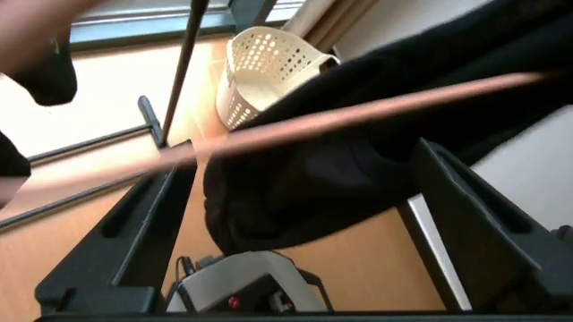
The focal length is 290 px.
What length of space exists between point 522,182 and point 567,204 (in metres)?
0.138

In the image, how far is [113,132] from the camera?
41.56 inches

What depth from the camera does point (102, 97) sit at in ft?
3.570

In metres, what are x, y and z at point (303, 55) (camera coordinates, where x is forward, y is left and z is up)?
(1.199, -0.085, 0.436)

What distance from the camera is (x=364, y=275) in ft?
4.459

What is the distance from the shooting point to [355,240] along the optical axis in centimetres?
140.2

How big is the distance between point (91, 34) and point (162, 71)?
27.4 centimetres

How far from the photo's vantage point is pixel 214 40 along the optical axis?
4.591 feet

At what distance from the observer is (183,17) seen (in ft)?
4.279

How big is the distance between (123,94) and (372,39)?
112.0 centimetres

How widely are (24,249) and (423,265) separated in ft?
5.543

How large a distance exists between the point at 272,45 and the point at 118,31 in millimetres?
615

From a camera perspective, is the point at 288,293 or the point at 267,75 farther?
the point at 267,75

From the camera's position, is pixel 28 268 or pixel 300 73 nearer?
pixel 28 268

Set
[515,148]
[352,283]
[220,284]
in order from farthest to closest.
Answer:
[352,283]
[515,148]
[220,284]

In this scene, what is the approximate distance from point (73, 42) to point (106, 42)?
0.108 m

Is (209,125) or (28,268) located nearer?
(28,268)

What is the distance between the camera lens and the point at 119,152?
1053 mm

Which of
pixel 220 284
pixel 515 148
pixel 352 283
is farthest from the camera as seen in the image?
pixel 352 283

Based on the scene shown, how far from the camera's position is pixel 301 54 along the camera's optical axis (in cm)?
120.1

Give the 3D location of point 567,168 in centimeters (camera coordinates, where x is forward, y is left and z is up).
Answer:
(96.8, -96.3, -2.8)

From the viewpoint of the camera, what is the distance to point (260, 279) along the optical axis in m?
0.897

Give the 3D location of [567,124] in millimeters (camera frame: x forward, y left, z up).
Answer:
(938, -932, 116)
